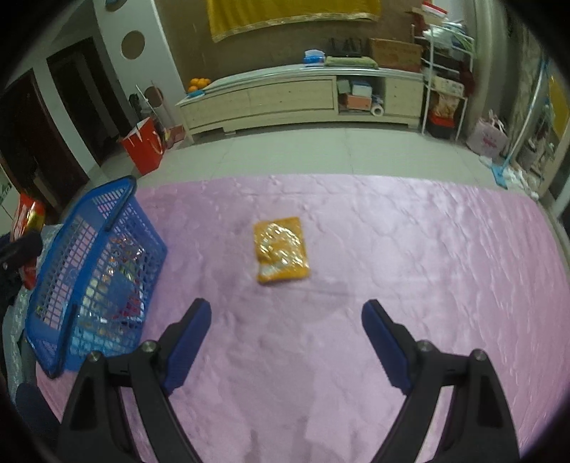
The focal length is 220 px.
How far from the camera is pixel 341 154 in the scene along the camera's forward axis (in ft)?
3.50

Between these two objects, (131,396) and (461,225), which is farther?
(461,225)

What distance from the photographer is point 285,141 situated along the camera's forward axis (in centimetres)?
122.7

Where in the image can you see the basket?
[96,271]

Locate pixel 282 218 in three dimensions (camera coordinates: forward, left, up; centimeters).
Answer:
(28.9, 0.4, 3.1)

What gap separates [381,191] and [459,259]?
0.15 meters

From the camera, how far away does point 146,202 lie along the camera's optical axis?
0.39m

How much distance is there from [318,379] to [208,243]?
222mm

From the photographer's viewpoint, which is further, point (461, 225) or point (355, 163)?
point (355, 163)

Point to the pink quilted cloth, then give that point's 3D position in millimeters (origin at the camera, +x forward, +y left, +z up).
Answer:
(410, 271), at (220, -142, -33)

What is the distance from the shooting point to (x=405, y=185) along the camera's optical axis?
11.62 inches

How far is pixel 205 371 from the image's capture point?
0.19 meters

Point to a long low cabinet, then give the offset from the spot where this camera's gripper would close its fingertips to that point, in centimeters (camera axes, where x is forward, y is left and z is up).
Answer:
[296, 96], offset (100.3, -6.2, 93.5)

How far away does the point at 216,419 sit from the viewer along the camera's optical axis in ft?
0.52

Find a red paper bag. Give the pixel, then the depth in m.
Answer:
[144, 146], 1.215 m

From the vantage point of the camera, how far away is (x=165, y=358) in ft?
0.20

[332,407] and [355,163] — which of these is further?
[355,163]

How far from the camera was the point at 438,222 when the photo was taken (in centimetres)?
24.8

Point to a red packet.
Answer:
(27, 221)

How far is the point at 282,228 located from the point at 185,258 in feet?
0.47

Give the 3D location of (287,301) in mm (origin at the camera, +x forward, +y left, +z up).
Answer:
(227, -1, -63)

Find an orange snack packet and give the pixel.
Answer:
(281, 249)

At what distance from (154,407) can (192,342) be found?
0.145 feet
